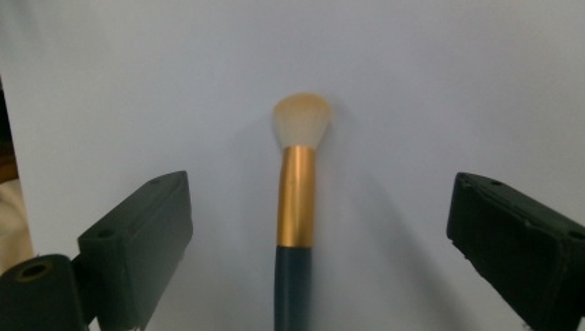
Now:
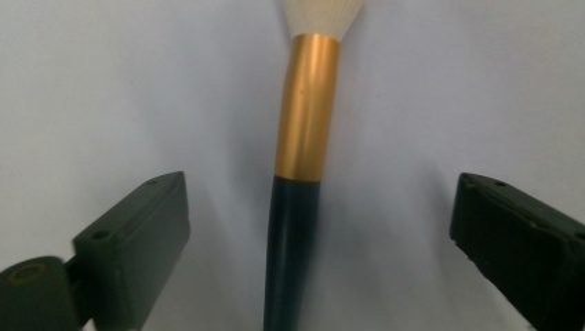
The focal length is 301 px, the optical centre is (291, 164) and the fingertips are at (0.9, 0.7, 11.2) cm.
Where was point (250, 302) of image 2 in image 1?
out of view
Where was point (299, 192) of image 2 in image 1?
[295, 257]
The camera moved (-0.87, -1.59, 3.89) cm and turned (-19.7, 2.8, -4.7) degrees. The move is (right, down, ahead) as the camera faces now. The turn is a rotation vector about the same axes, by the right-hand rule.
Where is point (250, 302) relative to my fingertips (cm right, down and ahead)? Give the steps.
Match in image 1: out of view, so can't triangulate
Estimated depth: about 12.1 cm
Right of the camera = (x - centre x) * depth / focal length = (250 - 291) * 12.1 / 301 = -1.6 cm
Down from the camera = (y - centre y) * depth / focal length = (302 - 164) * 12.1 / 301 = 5.5 cm
Offset = (right, down, depth) - fingertips = (-1.6, 5.5, 12.1) - (0.9, 0.7, 11.2) = (-2.5, 4.8, 0.9) cm
Would the fingertips close on that exact spot? no
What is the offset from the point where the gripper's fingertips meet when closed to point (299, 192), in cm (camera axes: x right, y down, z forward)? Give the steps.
Match in image 1: (295, 257)
Lens distortion: small
Corrected for the turn = (295, 257) rotated by (19.7, -2.8, 4.7) degrees = (277, 150)
Parallax in y = 150 - 192 = -42 px
Pixels from centre = 150 - 164 = -14 px
Depth = (focal length * move down - pixels from centre * move ahead) / parallax = (301 * (-1.59) - (-14) * 3.89) / (-42) = (-478.59 - (-54.46)) / (-42) = -424.13 / (-42) = 10.1 cm
Right of the camera = (x - centre x) * depth / focal length = (299 - 291) * 10.1 / 301 = 0.3 cm
Down from the camera = (y - centre y) * depth / focal length = (192 - 164) * 10.1 / 301 = 0.9 cm
Offset = (right, down, depth) - fingertips = (0.3, 0.9, 10.1) - (0.9, 0.7, 11.2) = (-0.6, 0.2, -1.1) cm
Would the fingertips close on that exact spot? yes
